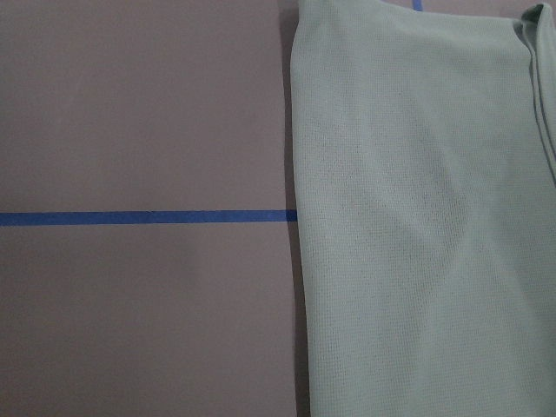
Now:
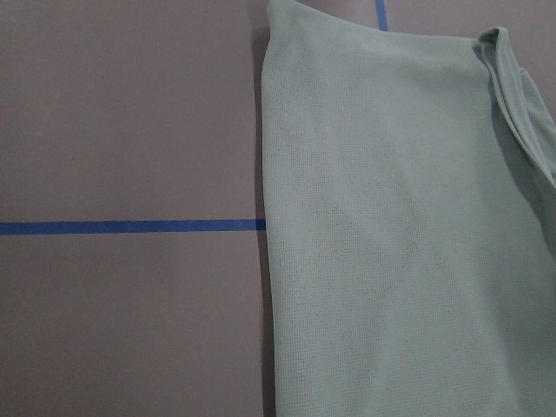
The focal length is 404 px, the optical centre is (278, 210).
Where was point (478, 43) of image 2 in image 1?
[519, 22]
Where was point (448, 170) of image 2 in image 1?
[489, 158]
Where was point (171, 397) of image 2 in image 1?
[201, 397]
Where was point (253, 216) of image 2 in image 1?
[283, 207]
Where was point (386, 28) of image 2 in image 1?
[420, 7]
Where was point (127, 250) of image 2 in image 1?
[153, 242]
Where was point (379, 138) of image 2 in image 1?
[415, 124]
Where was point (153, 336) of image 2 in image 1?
[182, 333]
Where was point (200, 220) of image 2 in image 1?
[229, 210]
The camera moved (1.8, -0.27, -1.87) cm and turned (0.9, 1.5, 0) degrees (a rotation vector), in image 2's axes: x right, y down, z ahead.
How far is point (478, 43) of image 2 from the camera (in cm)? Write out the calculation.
Match in image 1: (519, 22)
Lens distortion: small
With the camera's turn undone = (519, 22) rotated by (-0.9, -1.5, 0) degrees = (503, 32)
Parallax in x = 503 − 478 = 25 px
Pixels from centre = 503 − 278 = 225 px
Depth = (focal length × move right − pixels from centre × move ahead) ÷ parallax = (404 × 1.8 − 225 × (-1.87)) ÷ 25 = (727.2 − (-420.75)) ÷ 25 = 1147.95 ÷ 25 = 45.9 cm
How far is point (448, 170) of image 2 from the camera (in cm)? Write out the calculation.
Match in image 1: (489, 158)
Lens distortion: small
With the camera's turn undone = (489, 158) rotated by (-0.9, -1.5, 0) degrees = (475, 165)
Parallax in x = 475 − 448 = 27 px
Pixels from centre = 475 − 278 = 197 px
Depth = (focal length × move right − pixels from centre × move ahead) ÷ parallax = (404 × 1.8 − 197 × (-1.87)) ÷ 27 = (727.2 − (-368.39)) ÷ 27 = 1095.59 ÷ 27 = 40.6 cm
